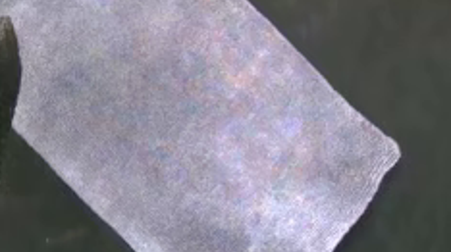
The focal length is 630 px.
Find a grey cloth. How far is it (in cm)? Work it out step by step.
Location: (199, 135)
Edge pixels: (85, 201), (265, 21)
Span in pixels = √((265 - 85)² + (201 - 21)²) = 255 px
Physical span ≈ 11.2 cm
Depth = focal length · physical span / span in pixels = 630 · 11.2 / 255 = 27.7 cm
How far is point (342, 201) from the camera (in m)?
0.254
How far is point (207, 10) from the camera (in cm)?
27.9
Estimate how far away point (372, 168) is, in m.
0.268
